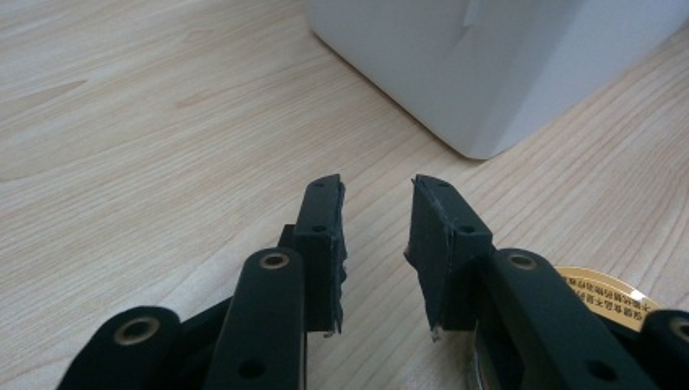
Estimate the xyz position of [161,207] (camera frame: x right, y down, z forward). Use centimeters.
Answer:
(-8.5, 0.5, 16.4)

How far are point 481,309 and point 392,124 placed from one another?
0.14m

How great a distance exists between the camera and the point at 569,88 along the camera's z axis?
0.17 metres

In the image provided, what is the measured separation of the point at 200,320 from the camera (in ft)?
0.21

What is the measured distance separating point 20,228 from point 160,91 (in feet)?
0.32

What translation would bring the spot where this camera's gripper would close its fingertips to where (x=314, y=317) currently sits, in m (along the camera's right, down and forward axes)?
(-0.017, 0.021, -0.031)

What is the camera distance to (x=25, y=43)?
22.8 cm

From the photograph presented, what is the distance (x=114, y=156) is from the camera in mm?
179

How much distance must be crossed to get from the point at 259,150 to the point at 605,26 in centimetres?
16.1

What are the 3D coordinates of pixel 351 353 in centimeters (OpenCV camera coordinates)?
(0.3, 5.9, 13.1)

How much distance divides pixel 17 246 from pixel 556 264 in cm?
23.4

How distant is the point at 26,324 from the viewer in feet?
0.44

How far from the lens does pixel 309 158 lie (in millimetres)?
181

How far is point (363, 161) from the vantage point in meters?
0.18

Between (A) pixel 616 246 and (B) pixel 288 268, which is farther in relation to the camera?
(A) pixel 616 246

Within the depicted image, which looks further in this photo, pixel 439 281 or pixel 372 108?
pixel 372 108

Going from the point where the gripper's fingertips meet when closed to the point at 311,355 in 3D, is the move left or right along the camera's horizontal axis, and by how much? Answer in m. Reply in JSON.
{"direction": "left", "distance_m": 0.022}

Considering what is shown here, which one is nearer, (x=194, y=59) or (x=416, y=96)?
(x=416, y=96)

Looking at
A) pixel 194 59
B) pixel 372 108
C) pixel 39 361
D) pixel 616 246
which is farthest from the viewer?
pixel 194 59

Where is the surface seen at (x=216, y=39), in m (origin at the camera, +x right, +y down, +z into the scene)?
(-0.086, -0.104, 0.235)

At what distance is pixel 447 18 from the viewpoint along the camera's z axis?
0.14 meters

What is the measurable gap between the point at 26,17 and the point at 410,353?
1.069ft

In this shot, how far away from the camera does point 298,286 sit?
0.07 m

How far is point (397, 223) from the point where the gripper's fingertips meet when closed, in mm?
51

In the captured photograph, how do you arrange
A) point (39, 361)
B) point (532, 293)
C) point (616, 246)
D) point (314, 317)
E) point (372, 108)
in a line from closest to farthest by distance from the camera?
1. point (532, 293)
2. point (314, 317)
3. point (39, 361)
4. point (616, 246)
5. point (372, 108)

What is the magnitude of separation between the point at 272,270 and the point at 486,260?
45mm

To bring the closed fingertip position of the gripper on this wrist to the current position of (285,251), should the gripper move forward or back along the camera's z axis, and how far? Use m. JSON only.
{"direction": "back", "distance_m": 0.039}
